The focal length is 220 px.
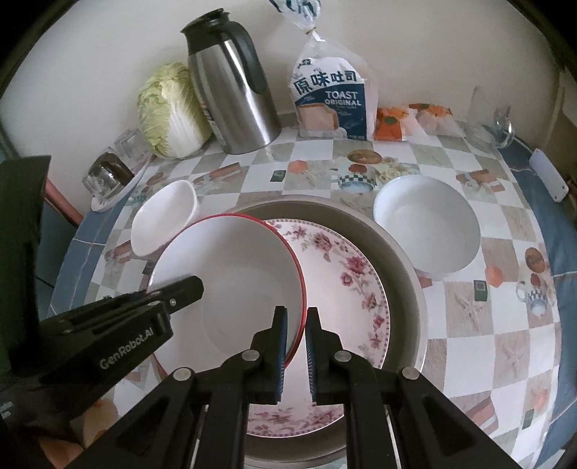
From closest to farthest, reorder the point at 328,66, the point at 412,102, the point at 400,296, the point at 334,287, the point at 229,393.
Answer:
the point at 229,393
the point at 400,296
the point at 334,287
the point at 328,66
the point at 412,102

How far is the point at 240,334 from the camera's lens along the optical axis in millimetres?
154

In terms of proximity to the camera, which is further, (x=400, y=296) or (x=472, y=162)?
(x=472, y=162)

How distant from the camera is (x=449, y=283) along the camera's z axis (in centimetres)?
19.2

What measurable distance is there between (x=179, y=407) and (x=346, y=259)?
158 mm

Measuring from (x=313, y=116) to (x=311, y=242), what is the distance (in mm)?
236

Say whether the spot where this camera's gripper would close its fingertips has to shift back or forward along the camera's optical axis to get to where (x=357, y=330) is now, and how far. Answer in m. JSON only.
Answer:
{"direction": "forward", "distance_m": 0.032}

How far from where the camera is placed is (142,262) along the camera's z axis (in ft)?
0.971

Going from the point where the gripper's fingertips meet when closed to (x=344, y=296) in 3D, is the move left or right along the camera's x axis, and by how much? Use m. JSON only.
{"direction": "right", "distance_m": 0.042}

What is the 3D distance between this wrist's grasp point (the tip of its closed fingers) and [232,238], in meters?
0.066

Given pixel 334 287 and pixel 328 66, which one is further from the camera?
pixel 328 66

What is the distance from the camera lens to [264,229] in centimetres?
13.1

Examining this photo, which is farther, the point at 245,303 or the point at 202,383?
the point at 245,303

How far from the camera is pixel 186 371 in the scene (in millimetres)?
67

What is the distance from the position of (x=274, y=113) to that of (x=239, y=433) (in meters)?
0.429

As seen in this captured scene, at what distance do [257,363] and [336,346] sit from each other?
33mm

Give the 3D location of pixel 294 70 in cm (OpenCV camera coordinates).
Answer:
(0.4, -27.0, 24.4)

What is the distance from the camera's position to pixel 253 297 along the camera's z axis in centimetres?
15.9

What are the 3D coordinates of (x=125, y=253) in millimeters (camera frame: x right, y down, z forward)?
(-301, -1, 317)

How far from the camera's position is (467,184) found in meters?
0.242

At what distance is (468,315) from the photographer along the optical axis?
17.0 centimetres

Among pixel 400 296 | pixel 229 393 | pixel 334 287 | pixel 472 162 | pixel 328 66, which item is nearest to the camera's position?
pixel 229 393

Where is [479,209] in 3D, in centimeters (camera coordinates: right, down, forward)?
(25.7, -6.1, 22.0)

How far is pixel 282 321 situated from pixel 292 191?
0.225m

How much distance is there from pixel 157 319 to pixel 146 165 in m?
0.531

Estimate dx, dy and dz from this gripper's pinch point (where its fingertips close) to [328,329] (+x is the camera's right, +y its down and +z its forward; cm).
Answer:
(2.8, 2.4, 4.0)

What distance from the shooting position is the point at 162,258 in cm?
13.7
